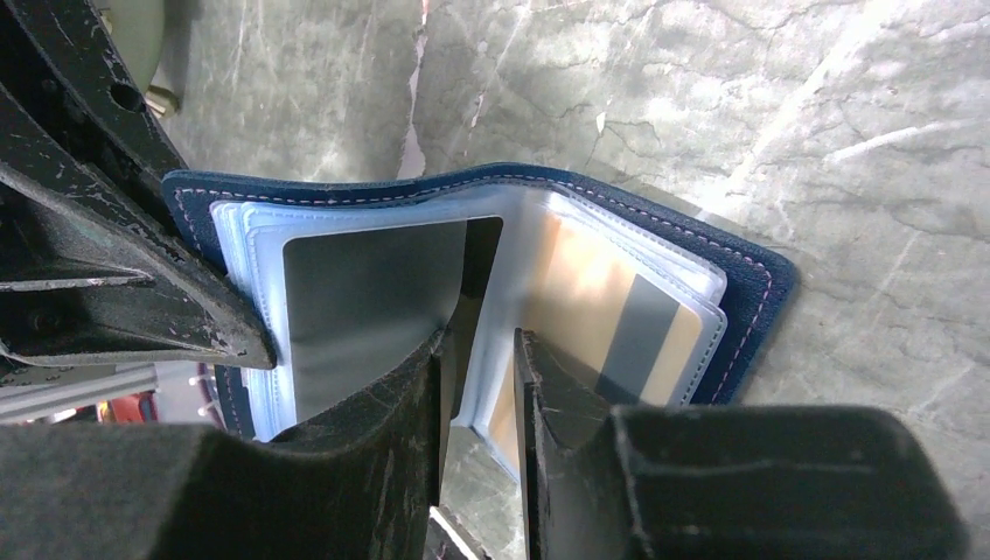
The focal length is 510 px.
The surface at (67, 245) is 104 mm above the floor.
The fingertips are 18 mm off the floor.
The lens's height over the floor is 114 mm.
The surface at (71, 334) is 106 mm above the floor.
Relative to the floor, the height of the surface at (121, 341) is 96 mm.
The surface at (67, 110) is 100 mm above the floor.
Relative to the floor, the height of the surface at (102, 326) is 99 mm.
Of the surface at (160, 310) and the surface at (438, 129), the surface at (160, 310) is higher.
